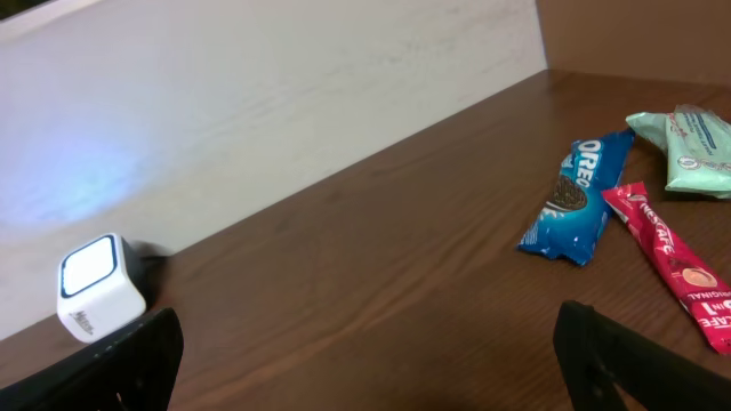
> How much reach is still needed along the approach axis to get level with the packet at <701, 291>? Measure in centimeters.
12.5
> In which direction and by how much should the end effector translate sideways to align with the packet at <701, 291>? Measure in centimeters.
right 22.2
